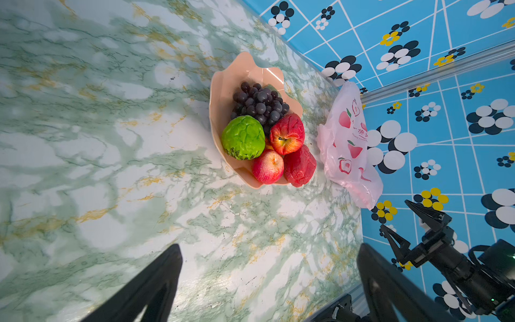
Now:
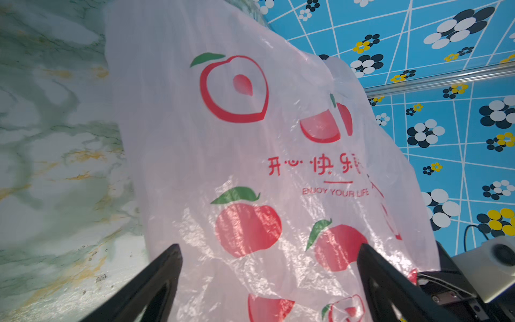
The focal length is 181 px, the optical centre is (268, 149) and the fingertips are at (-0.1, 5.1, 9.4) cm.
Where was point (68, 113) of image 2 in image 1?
[137, 150]
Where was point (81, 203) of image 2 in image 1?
[149, 217]
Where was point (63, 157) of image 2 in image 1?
[135, 183]
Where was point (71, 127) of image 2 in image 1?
[139, 160]
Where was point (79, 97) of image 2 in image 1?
[143, 137]
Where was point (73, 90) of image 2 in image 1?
[139, 133]
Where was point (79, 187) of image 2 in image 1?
[146, 206]
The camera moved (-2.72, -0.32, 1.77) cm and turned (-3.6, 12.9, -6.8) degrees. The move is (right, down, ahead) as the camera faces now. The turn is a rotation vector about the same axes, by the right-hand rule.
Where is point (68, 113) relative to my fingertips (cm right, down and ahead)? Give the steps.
In image 1: (137, 150)
Lens distortion: small
Without the rotation = (137, 150) rotated by (3.6, -12.9, 6.8) degrees = (62, 116)
Shift in x = 62 - 68 = -6 px, too small to triangulate
Depth by eye: about 19.1 cm
Right of the camera: about -21.3 cm
Down from the camera: about -3.5 cm
From the fingertips = (right, down, depth) - fingertips = (-21.3, -3.5, 19.1) - (-0.1, 5.1, 9.4) = (-21.2, -8.6, 9.7) cm
Between the fingers? no
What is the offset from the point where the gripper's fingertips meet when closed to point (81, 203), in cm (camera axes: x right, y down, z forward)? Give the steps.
In image 1: (149, 217)
Lens distortion: small
Without the rotation = (149, 217) rotated by (3.6, -12.9, 6.8) degrees = (74, 197)
Shift in x = 74 - 81 = -7 px, too small to triangulate
Depth by eye: about 19.8 cm
Right of the camera: about -20.6 cm
Down from the camera: about 5.6 cm
From the fingertips = (right, down, depth) - fingertips = (-20.6, 5.6, 19.8) - (-0.1, 5.1, 9.4) = (-20.5, 0.5, 10.4) cm
Between the fingers? no
